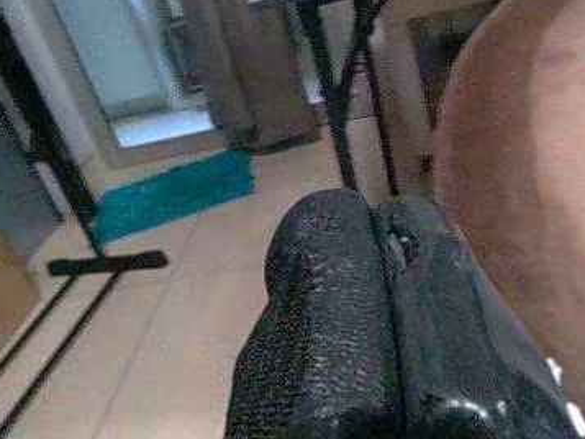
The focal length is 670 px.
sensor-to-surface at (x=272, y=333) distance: 7 cm.
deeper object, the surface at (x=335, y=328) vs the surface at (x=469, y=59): The surface at (x=469, y=59).
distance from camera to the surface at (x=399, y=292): 7 cm.
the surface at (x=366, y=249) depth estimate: 8 cm.
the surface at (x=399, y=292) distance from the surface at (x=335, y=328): 1 cm.
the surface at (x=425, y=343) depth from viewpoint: 6 cm.
